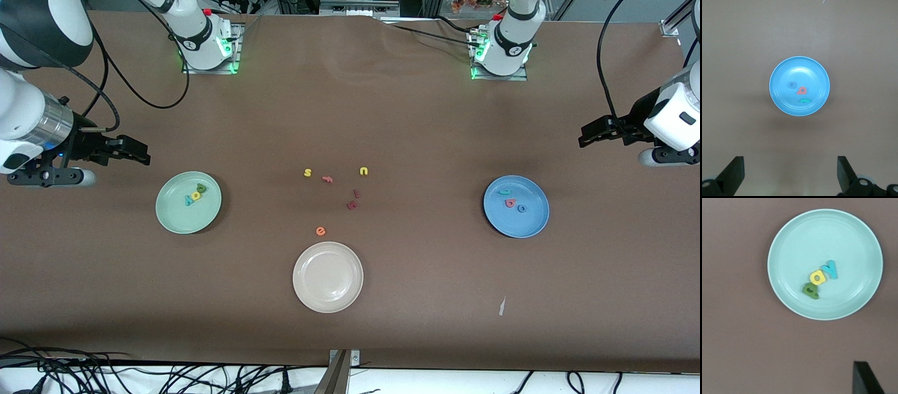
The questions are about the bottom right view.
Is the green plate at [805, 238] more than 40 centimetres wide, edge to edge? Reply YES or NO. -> NO
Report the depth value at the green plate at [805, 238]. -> 50.5 centimetres
